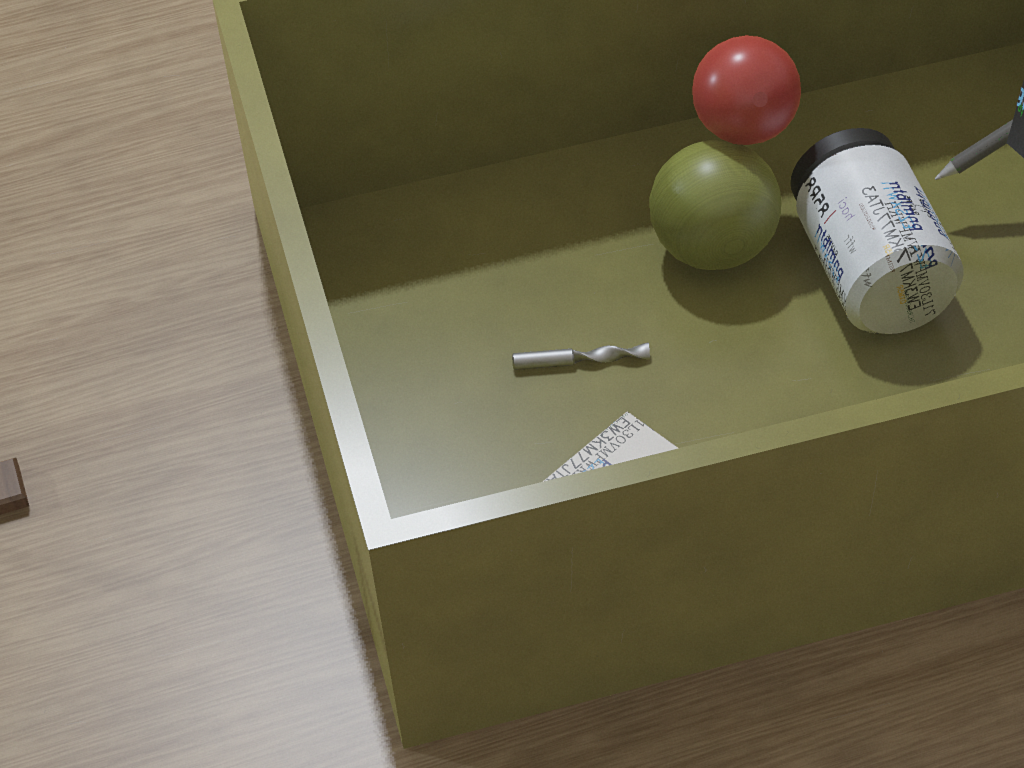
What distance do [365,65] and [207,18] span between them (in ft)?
0.763

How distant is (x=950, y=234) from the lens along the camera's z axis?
54.60 inches

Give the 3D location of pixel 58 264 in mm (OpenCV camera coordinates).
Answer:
(-272, -72, 1417)

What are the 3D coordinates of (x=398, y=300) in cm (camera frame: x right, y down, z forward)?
(-6.6, -4.9, 137.8)

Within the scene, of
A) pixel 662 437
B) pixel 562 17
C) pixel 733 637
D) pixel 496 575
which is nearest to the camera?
pixel 496 575

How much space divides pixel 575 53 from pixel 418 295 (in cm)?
17.2

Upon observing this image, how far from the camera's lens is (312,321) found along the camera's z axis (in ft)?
3.760

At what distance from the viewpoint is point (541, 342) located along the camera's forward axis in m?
1.351

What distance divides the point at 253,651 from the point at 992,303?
18.35 inches

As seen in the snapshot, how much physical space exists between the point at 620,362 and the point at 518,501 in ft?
0.930

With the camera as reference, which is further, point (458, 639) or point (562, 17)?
point (562, 17)

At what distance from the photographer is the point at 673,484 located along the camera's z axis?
3.542 feet

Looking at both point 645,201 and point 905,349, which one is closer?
point 905,349

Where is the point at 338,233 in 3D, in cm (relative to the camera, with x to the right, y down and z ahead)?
(-10.4, -9.0, 141.6)

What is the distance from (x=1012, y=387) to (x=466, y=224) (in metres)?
0.424

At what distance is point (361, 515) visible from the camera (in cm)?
106.8

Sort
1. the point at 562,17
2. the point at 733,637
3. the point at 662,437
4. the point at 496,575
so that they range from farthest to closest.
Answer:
the point at 562,17, the point at 662,437, the point at 733,637, the point at 496,575

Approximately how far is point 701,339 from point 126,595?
35.4 centimetres

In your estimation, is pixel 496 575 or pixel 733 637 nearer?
pixel 496 575

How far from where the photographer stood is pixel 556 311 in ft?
4.480

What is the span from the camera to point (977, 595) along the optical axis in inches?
48.05

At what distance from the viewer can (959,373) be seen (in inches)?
51.90

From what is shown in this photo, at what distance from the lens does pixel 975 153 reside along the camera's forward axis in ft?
4.468
